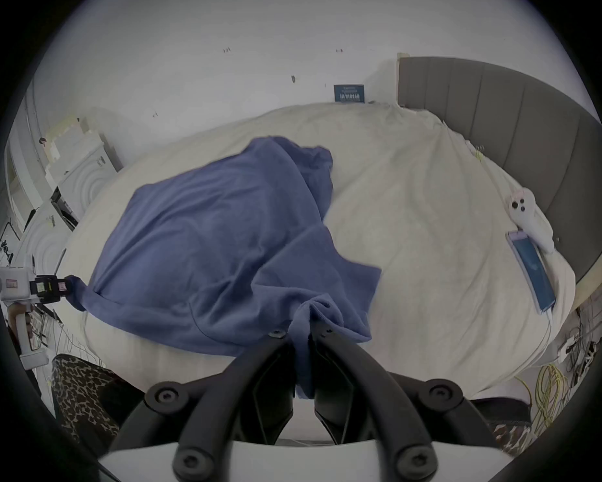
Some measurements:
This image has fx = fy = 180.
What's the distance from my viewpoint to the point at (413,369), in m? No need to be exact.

Approx. 0.12 m

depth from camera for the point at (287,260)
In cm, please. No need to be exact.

Approx. 19 cm

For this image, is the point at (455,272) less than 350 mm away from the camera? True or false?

True

